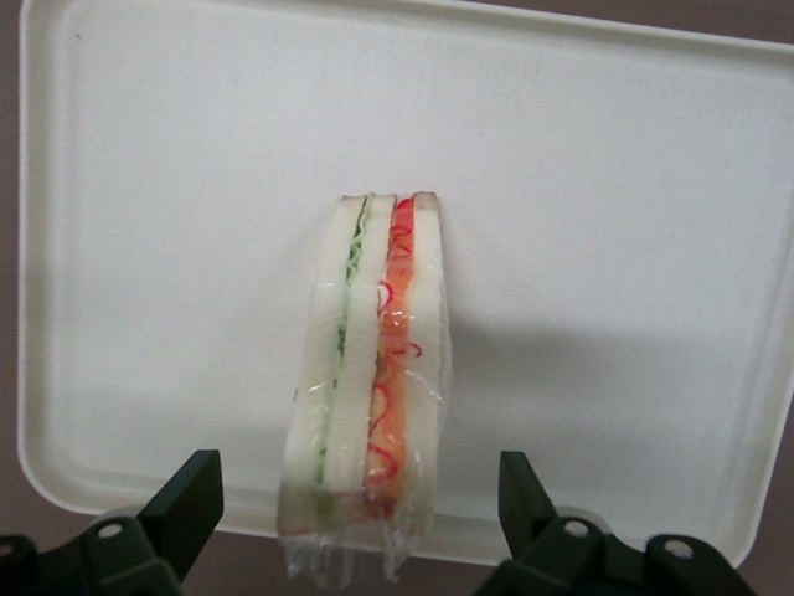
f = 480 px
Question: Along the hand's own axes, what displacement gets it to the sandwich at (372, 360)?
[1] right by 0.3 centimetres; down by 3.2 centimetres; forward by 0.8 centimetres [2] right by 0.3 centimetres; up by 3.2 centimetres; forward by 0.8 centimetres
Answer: 2

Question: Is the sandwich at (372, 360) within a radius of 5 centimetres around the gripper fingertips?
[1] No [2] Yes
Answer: 2

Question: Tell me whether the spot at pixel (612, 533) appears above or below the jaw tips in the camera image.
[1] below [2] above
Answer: 1

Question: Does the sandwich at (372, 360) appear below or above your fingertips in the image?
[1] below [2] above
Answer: 2

